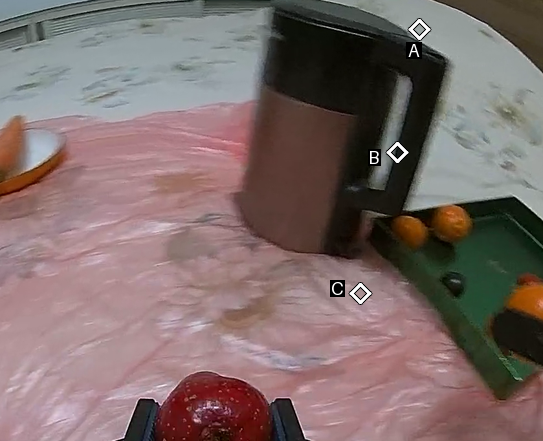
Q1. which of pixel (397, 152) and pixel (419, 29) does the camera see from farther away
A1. pixel (419, 29)

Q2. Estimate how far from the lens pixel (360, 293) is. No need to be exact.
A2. 349 mm

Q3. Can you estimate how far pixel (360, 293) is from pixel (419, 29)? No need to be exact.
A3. 898 mm

